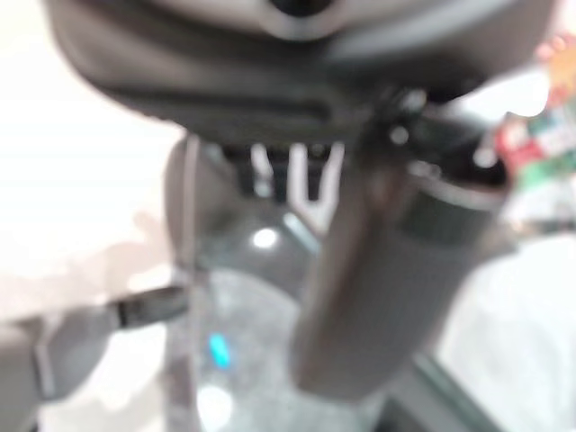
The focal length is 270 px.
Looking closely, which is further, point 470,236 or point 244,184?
point 244,184

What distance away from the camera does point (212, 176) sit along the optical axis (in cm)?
25.4

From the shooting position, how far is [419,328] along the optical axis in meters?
0.065

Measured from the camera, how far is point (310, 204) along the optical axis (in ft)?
0.524

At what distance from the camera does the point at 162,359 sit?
16.77 inches

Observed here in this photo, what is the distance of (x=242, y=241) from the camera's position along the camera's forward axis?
0.255 metres

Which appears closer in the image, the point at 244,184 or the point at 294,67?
the point at 294,67

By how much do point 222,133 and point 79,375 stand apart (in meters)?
0.208

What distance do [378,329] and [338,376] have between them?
0.028 meters

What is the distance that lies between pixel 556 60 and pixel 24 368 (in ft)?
1.893

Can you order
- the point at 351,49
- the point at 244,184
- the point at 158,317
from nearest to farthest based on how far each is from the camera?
the point at 351,49 < the point at 244,184 < the point at 158,317

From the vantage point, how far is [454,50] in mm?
43

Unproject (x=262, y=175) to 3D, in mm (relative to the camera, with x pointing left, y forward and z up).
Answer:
(23, 163, 31)

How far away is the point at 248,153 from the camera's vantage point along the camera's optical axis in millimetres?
134

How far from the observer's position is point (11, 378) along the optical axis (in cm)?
13.2

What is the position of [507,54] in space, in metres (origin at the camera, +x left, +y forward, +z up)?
(-0.036, 0.047, 0.030)

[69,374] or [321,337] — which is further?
[69,374]

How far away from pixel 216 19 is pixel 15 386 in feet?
0.648

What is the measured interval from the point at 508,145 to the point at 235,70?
472 mm

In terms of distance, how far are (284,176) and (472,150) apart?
10.6 centimetres

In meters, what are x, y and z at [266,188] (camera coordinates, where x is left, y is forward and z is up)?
(0.022, 0.173, 0.024)

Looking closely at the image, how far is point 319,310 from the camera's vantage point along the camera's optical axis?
0.077m

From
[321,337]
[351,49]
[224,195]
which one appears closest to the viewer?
[351,49]
